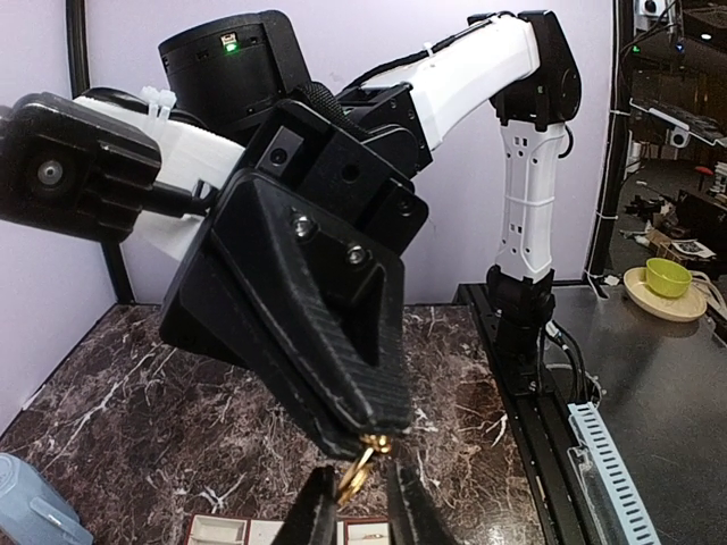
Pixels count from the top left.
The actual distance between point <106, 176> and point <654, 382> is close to 65.6 cm.
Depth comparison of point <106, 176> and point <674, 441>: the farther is point <674, 441>.
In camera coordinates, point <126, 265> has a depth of 76.3 cm.
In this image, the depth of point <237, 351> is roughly 9.8 cm.
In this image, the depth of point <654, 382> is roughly 44.7 cm.
